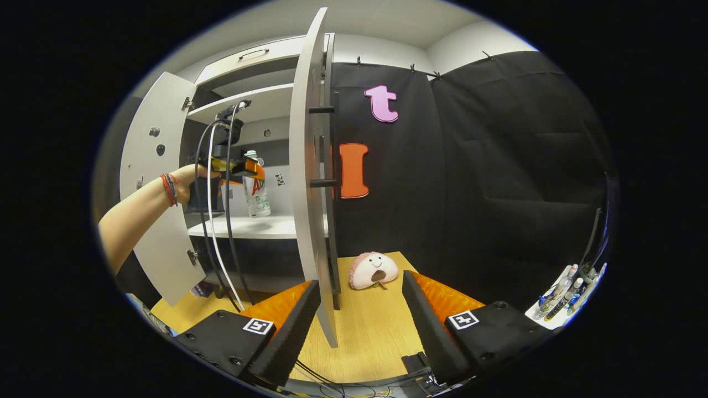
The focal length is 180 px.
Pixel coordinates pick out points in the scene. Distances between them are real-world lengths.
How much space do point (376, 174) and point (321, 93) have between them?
0.582m

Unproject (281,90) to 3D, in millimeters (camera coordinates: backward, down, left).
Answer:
(-359, -353, 202)

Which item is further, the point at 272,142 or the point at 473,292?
the point at 473,292

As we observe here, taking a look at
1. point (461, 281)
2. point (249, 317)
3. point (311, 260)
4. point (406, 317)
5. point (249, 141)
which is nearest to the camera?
point (249, 317)

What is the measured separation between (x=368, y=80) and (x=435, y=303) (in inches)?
42.41

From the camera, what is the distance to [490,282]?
2.106 feet

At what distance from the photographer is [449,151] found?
2.848 feet

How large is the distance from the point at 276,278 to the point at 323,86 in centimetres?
64.2

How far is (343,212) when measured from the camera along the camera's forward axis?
879 mm

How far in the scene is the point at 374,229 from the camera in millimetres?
925

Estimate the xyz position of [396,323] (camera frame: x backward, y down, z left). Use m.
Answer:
(-0.433, 0.441, -0.136)

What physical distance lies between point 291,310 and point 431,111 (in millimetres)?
1139

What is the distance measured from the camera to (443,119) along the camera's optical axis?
848 millimetres

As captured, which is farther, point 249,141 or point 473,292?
point 473,292

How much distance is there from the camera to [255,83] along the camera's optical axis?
43.7cm

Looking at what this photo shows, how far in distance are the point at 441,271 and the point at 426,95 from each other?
4.164 ft

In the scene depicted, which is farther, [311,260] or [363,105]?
[363,105]

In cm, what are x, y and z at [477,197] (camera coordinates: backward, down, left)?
(-75.3, -3.7, -63.1)

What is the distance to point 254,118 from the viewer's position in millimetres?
529

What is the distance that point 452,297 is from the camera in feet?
0.288

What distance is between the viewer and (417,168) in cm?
88.7

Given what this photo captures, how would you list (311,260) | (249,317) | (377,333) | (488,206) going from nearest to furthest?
(249,317) → (311,260) → (377,333) → (488,206)

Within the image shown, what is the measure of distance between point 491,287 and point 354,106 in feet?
4.296
